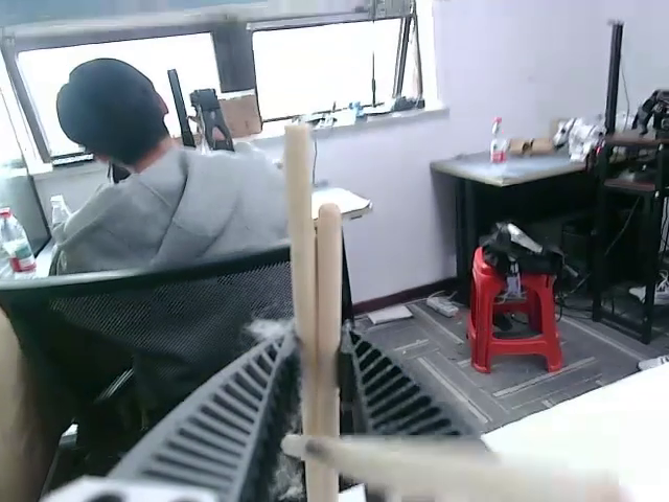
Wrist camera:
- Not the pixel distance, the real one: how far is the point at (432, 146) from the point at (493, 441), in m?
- About 1.53 m.
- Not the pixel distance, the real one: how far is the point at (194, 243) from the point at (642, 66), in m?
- About 2.03 m.
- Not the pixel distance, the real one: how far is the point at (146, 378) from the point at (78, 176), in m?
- About 1.11 m.
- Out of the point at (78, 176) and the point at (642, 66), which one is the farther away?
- The point at (642, 66).
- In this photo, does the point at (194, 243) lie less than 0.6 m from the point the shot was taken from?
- No.
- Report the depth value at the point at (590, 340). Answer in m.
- About 1.76 m.
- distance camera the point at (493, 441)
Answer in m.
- About 0.54 m.
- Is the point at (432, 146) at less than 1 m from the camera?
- No.
